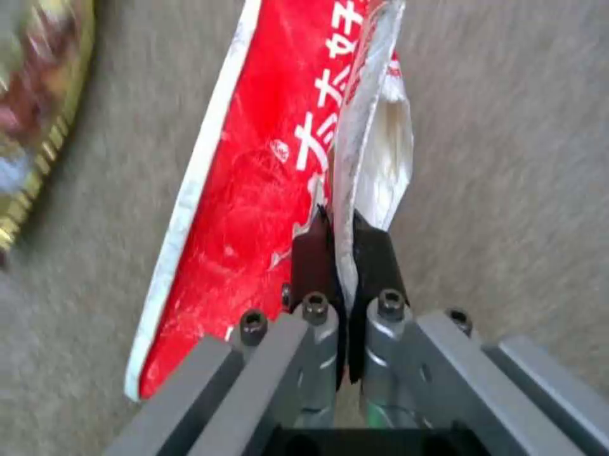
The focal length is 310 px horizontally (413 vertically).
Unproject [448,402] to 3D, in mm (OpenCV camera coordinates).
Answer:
(33, 30, 70)

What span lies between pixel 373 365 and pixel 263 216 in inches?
3.43

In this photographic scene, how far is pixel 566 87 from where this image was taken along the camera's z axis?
0.199 metres

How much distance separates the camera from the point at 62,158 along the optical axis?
19.3 centimetres

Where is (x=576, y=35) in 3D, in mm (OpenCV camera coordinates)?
(183, -98, 207)

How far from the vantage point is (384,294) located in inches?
3.69

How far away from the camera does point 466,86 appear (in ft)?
0.658

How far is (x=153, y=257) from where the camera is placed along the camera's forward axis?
17.9 centimetres

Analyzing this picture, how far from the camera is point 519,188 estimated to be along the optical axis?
18.6 centimetres

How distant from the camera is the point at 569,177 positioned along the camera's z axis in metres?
0.187

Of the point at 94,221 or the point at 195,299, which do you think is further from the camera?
the point at 94,221

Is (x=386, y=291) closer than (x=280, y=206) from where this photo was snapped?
Yes

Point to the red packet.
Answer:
[254, 189]

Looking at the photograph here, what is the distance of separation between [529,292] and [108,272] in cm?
24.2

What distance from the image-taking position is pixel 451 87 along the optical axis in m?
0.201

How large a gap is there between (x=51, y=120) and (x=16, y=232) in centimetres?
5.3

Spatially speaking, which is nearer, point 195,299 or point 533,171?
point 195,299

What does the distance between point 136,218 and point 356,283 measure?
0.472 ft
